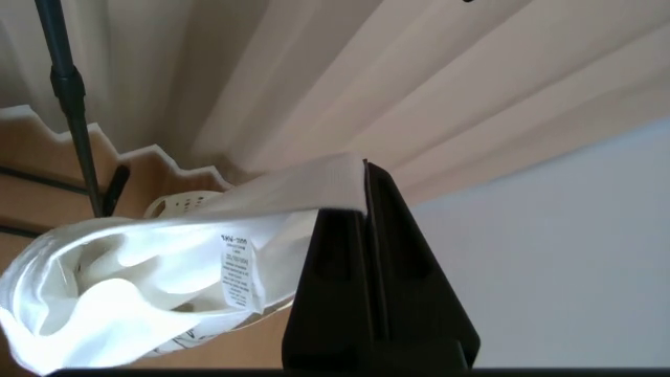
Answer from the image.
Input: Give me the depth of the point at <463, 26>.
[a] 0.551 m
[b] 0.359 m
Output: [a]
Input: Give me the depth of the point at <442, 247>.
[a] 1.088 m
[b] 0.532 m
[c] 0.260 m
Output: [a]
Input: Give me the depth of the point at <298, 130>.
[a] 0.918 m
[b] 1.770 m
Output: [a]
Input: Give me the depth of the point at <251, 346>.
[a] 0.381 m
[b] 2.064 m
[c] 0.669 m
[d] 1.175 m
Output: [d]
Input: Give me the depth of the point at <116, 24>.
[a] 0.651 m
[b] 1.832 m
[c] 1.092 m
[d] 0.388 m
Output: [a]
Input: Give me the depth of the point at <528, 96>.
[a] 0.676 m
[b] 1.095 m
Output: [a]
